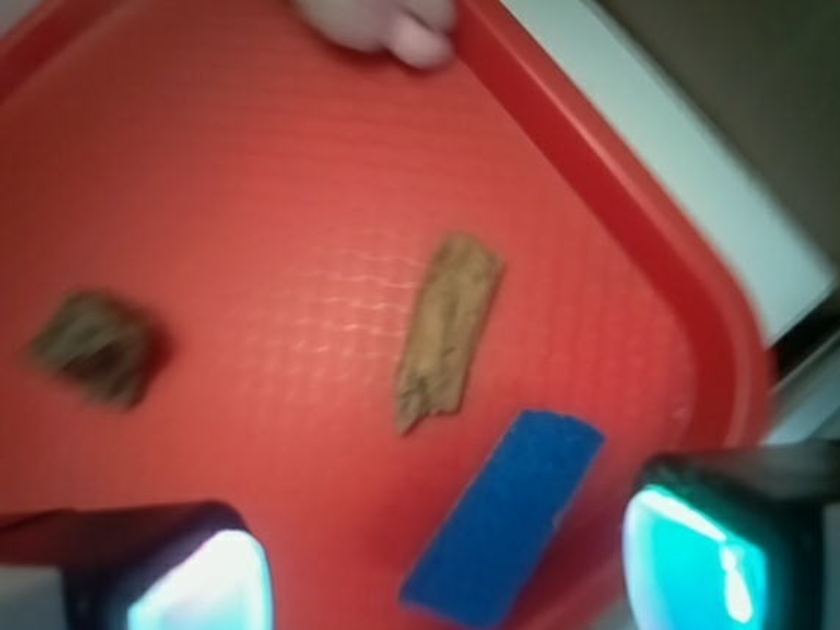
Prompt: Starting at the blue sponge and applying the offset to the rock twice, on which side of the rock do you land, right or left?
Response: left

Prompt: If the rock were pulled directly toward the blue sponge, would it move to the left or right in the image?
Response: right

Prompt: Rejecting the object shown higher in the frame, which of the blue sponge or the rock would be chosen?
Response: the blue sponge

